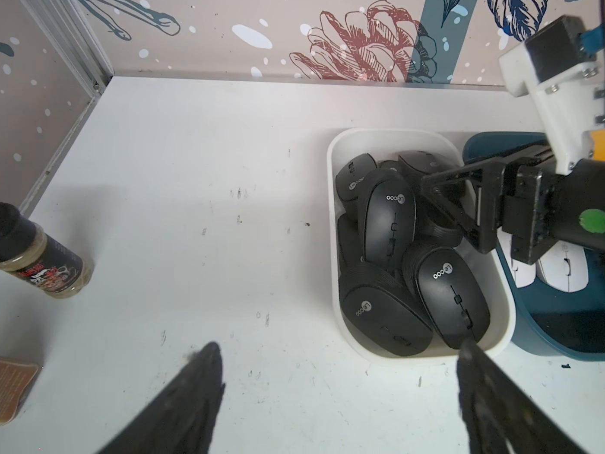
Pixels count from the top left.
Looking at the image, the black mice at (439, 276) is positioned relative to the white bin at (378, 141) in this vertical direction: down.
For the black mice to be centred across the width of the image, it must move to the left.
